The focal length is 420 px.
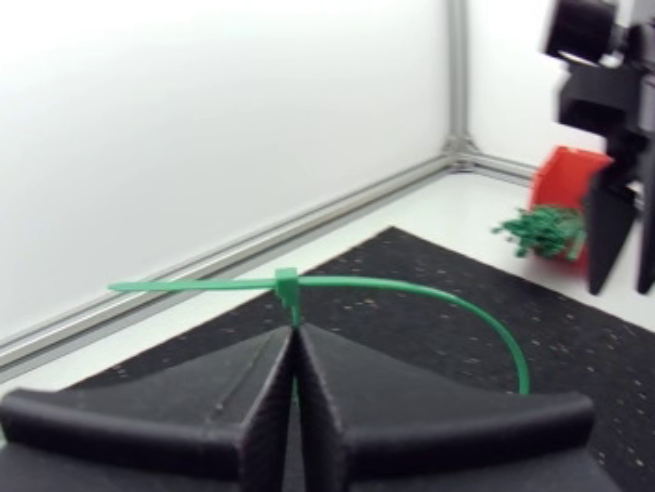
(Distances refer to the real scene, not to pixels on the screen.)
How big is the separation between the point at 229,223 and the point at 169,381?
59.8cm

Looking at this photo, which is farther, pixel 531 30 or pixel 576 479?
pixel 531 30

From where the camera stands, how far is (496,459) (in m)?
0.041

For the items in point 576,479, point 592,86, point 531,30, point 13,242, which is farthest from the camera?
point 531,30

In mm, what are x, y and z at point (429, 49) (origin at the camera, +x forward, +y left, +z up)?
(820, -227, 420)

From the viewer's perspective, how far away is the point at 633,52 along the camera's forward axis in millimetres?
212

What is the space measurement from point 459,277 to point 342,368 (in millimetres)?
510

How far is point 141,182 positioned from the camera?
519 millimetres

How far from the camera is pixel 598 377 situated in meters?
0.359

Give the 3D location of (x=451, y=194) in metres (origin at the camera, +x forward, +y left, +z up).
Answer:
(0.827, -0.254, 0.103)

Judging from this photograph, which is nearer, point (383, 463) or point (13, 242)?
point (383, 463)

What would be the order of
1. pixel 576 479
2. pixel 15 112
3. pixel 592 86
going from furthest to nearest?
pixel 15 112
pixel 592 86
pixel 576 479

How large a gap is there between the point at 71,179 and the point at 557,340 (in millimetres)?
610

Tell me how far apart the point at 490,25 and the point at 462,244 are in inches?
19.78

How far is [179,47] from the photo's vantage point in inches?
19.17

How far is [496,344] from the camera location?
42.9 cm

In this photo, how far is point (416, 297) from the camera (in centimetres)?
51.8

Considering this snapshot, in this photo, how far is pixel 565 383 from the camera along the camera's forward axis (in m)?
0.364

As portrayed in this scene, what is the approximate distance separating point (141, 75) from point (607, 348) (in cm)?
65.3

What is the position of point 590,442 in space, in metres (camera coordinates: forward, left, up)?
(0.296, -0.240, -0.179)

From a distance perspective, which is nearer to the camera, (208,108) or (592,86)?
(592,86)

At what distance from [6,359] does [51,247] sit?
0.529 feet

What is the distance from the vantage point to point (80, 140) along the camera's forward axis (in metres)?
0.443
